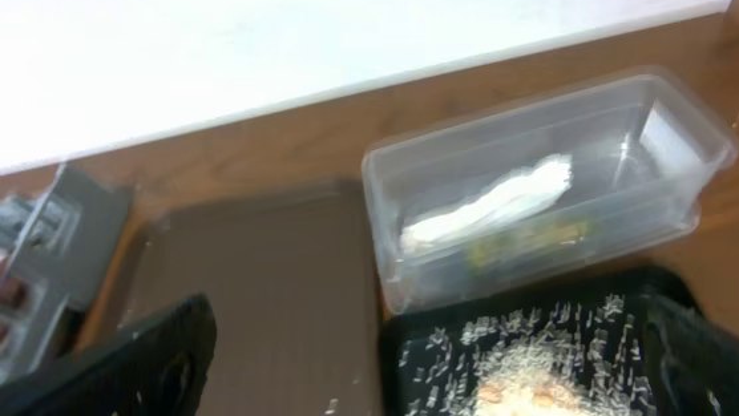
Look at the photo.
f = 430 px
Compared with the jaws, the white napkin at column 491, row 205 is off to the right.
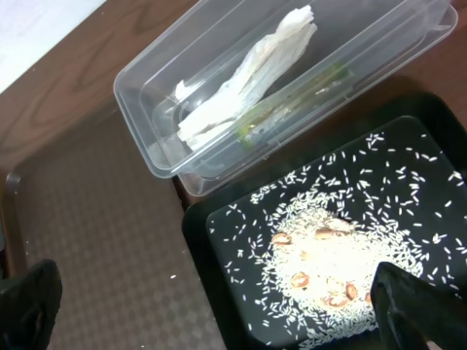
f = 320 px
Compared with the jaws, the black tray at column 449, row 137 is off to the right.
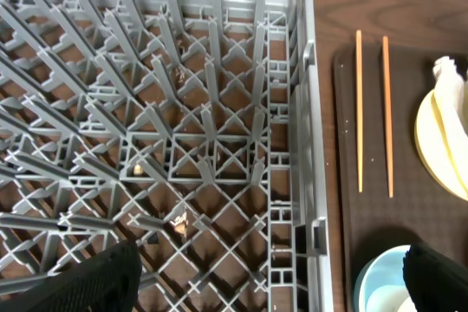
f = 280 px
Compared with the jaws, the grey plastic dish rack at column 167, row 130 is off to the left.
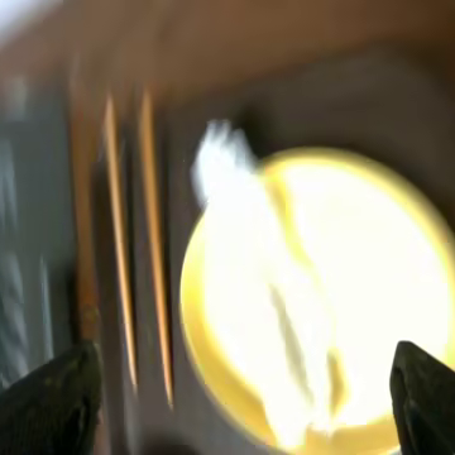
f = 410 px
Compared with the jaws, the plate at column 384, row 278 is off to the right.
